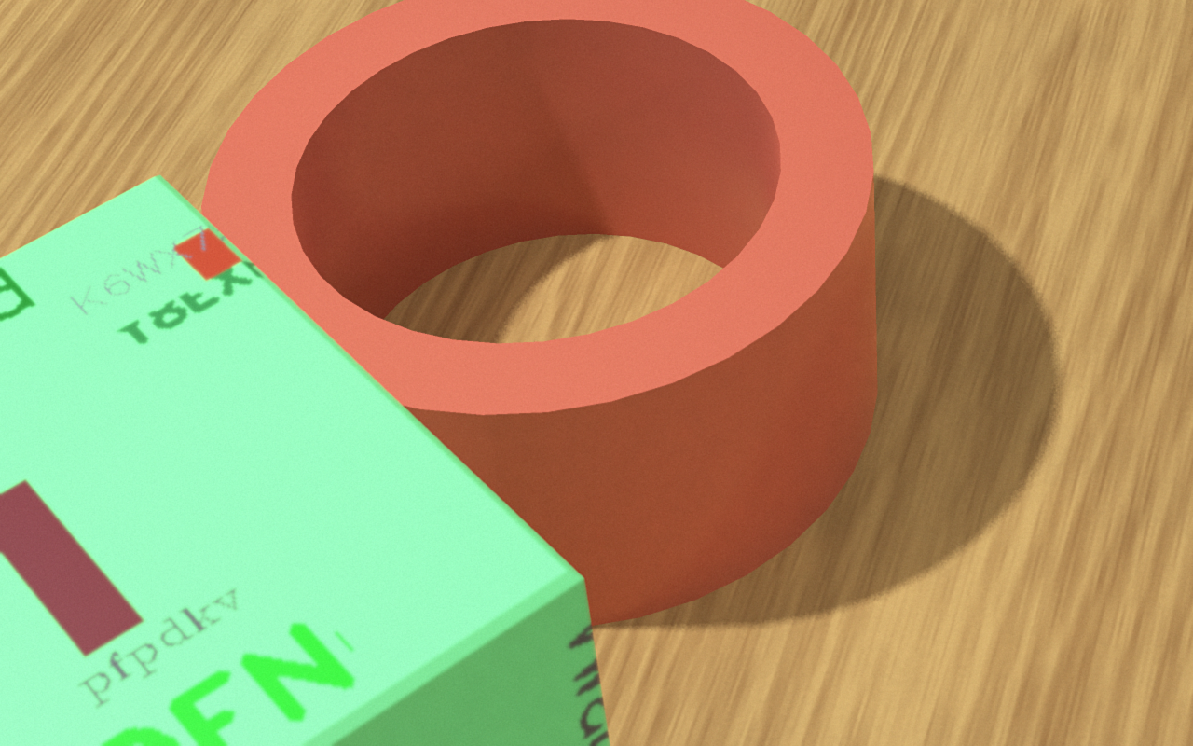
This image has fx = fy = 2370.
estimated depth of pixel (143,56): 48 centimetres
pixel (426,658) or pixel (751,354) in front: pixel (426,658)
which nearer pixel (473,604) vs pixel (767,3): pixel (473,604)
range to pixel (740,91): 38 centimetres
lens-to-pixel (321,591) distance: 17 centimetres
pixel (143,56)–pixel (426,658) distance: 33 centimetres
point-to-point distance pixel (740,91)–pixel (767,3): 9 centimetres
